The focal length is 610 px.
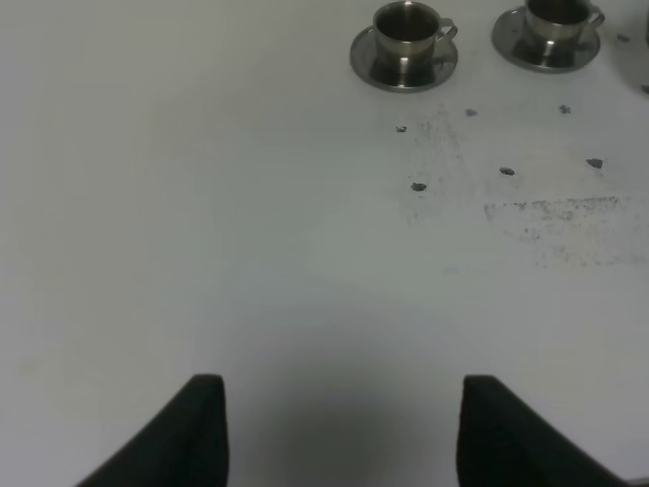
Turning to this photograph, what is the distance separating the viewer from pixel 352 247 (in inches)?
17.04

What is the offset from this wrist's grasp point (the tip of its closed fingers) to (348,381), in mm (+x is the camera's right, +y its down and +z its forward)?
(8, 51, 248)

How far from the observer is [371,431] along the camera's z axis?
0.354 m

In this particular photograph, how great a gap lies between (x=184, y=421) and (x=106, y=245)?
364 millimetres

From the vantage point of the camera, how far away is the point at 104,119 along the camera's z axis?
1.684 feet

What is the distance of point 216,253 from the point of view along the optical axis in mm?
430

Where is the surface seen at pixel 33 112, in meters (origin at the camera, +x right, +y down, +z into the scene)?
(-0.248, -0.113, 0.520)

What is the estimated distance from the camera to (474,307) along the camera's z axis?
0.402 metres

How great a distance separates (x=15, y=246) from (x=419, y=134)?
0.313 metres

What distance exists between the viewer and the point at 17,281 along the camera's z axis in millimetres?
418

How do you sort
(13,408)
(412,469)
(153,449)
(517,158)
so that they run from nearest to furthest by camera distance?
(153,449) → (412,469) → (13,408) → (517,158)

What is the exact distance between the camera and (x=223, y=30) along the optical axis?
58.6 centimetres

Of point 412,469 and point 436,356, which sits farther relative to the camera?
point 436,356

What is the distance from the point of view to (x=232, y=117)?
0.514 meters

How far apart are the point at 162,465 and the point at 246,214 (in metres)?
0.371

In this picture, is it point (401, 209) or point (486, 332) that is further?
point (401, 209)

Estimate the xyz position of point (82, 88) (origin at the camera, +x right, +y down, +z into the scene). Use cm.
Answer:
(-21.4, -13.7, 53.7)

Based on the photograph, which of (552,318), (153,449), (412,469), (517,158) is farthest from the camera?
(517,158)

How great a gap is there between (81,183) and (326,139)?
191 millimetres

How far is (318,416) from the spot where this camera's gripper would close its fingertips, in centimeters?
24.5

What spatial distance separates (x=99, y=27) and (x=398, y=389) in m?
0.450

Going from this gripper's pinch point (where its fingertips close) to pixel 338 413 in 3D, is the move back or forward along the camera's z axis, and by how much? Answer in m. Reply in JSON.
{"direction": "forward", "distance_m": 0.236}

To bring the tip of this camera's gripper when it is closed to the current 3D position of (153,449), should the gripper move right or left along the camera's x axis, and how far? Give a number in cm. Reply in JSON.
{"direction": "left", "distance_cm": 2.9}

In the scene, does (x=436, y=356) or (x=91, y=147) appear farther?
(x=91, y=147)

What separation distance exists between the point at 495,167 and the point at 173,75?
0.949 feet

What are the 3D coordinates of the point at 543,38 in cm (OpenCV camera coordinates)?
(18.3, -18.0, 53.3)

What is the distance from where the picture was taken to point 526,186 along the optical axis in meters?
0.465
